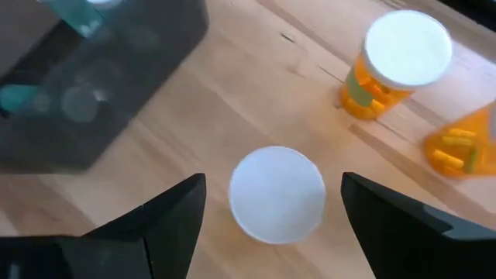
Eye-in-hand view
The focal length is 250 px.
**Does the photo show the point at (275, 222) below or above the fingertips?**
The point at (275, 222) appears below the fingertips in the photo.

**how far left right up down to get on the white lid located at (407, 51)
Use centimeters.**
Jog 6.9 cm right and 5.3 cm up.

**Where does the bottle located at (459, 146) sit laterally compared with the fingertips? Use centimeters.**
11.7 cm right to line up with the bottle located at (459, 146).

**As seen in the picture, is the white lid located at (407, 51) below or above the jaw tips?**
The white lid located at (407, 51) appears above the jaw tips in the picture.

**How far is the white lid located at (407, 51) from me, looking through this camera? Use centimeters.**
Estimated at 12.9 cm.

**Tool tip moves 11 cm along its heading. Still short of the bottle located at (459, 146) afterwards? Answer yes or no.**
No

